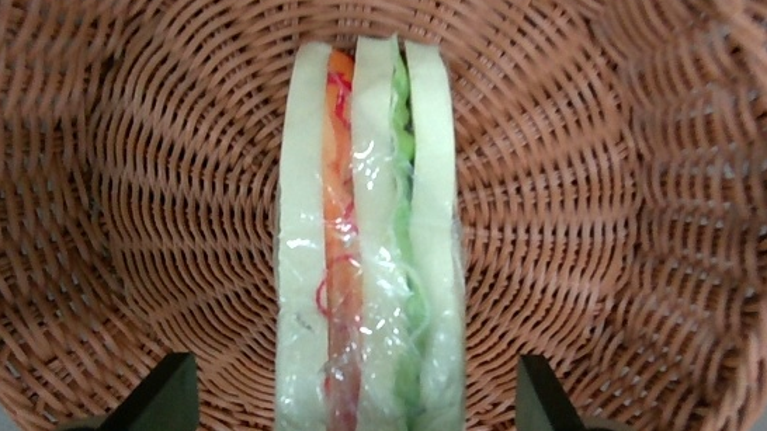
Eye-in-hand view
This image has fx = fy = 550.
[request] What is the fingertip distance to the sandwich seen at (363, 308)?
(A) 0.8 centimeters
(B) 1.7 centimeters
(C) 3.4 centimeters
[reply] (C)
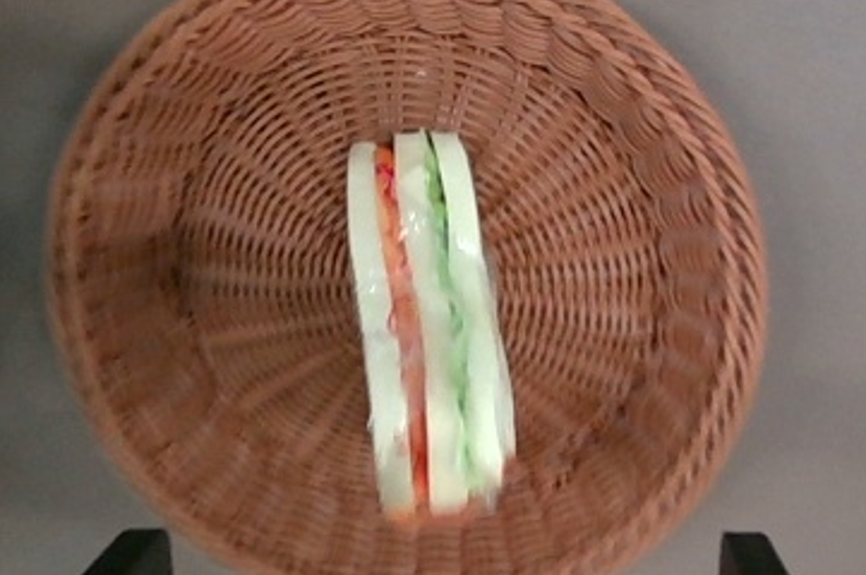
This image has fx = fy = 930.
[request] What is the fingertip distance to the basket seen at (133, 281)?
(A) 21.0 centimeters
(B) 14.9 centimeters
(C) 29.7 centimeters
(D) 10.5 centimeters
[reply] (C)
